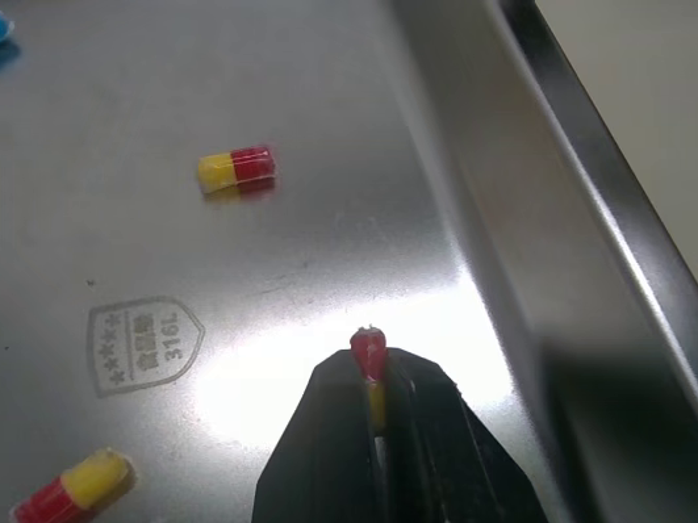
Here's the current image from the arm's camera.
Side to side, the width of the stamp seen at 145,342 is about 2.4 cm.
